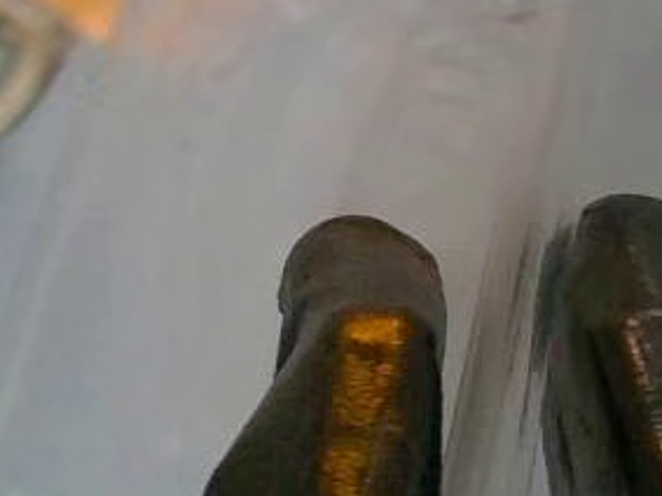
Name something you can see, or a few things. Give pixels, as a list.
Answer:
- clear plastic bin (361, 80)

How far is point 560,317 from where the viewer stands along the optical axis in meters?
0.085

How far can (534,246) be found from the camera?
10.0cm

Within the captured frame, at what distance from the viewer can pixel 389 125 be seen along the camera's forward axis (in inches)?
8.18

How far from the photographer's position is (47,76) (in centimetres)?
42.0

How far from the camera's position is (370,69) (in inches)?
8.72

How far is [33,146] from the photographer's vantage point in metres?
0.390

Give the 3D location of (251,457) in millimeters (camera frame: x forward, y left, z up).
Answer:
(66, 5, -14)

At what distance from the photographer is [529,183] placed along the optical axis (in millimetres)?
106

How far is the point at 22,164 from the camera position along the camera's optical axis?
1.281ft
